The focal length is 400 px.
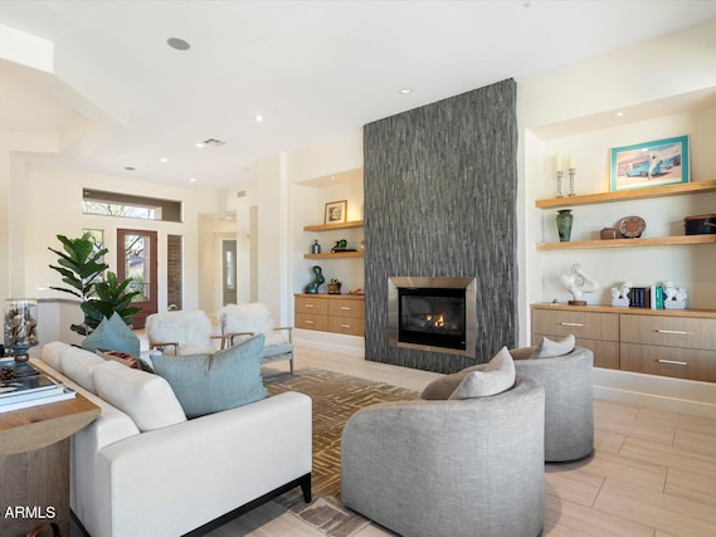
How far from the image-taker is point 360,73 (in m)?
4.14

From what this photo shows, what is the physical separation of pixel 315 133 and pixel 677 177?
4.47 metres

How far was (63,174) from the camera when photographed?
7.81 metres

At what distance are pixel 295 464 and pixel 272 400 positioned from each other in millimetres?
355

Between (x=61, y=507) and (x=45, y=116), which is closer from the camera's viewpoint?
(x=61, y=507)

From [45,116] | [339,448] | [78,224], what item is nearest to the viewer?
[339,448]

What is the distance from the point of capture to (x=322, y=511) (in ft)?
6.99

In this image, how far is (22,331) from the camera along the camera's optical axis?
227 cm

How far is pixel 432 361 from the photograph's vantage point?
4983mm

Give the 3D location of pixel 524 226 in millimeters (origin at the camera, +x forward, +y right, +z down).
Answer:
(4244, 1775, -443)

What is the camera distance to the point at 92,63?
13.0 ft

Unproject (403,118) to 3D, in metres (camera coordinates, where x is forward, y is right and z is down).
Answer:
(5.18, 0.59, -1.94)

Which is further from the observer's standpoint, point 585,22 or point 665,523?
point 585,22

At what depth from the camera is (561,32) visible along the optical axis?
3389 millimetres

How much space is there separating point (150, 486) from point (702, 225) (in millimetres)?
4476

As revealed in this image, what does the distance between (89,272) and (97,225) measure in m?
4.46

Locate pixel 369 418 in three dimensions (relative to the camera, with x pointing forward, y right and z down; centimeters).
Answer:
(199, 6, 74)

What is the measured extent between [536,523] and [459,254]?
10.3 feet

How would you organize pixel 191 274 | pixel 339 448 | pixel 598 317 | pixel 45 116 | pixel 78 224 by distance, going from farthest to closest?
pixel 191 274 → pixel 78 224 → pixel 45 116 → pixel 598 317 → pixel 339 448

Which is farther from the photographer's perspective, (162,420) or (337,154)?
(337,154)

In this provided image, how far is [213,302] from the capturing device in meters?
10.5

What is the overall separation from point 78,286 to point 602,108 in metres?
5.82

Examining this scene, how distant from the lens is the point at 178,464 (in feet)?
5.41
